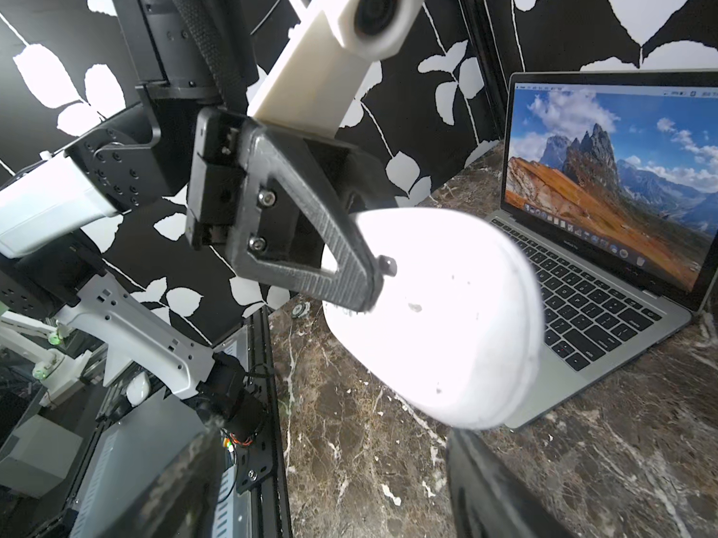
In the wrist view, how should the gripper be shifted to sit in line with the smooth white oval wireless mouse at pixel (x=447, y=321)?
A. left: 3 cm; down: 4 cm B. right: 3 cm; down: 4 cm C. right: 3 cm; up: 4 cm D. left: 3 cm; up: 4 cm

C

What depth does the camera see the smooth white oval wireless mouse at pixel (x=447, y=321) at?
A. 13 cm B. 8 cm C. 6 cm D. 4 cm

B

